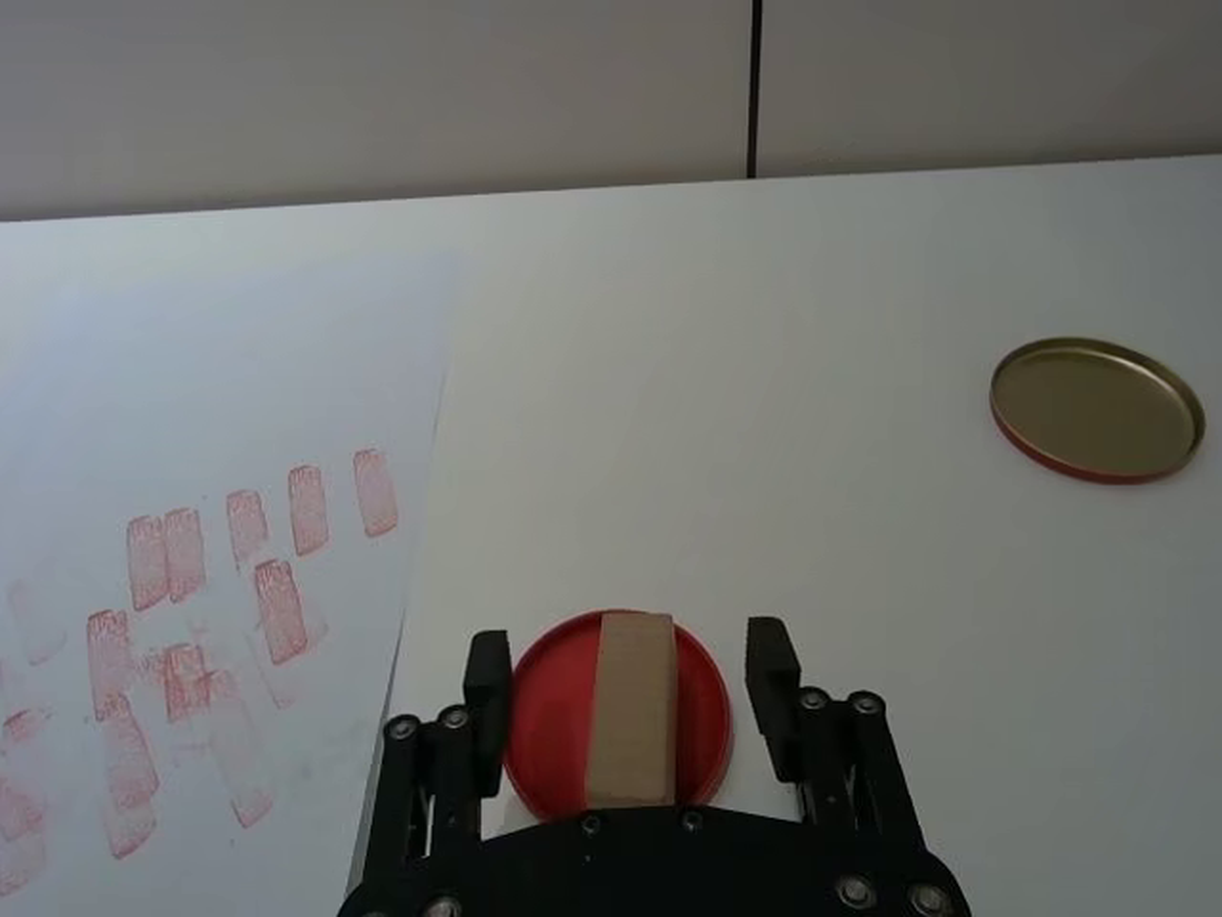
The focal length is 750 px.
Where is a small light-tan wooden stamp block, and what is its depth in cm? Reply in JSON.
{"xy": [629, 709], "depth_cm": 18.4}
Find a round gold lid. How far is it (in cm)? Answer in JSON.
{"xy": [1095, 409], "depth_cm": 27.7}
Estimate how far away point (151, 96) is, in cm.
37.2
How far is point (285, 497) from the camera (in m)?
0.291
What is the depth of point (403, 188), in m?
0.404
